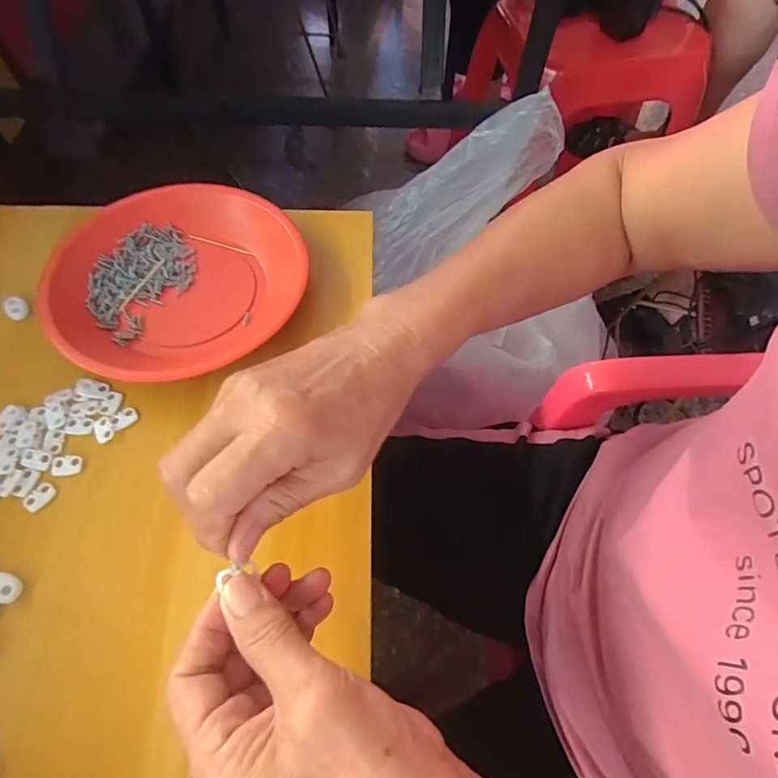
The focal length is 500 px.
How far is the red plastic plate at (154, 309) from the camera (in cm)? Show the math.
Edges: (40, 281), (308, 279)
Real size ≈ 21.4 cm
Apparent size = sqrt((308 - 40)^2 + (281 - 279)^2) = 268 px
Depth = focal length * real size / apparent size = 500 * 21.4 / 268 = 39.9 cm
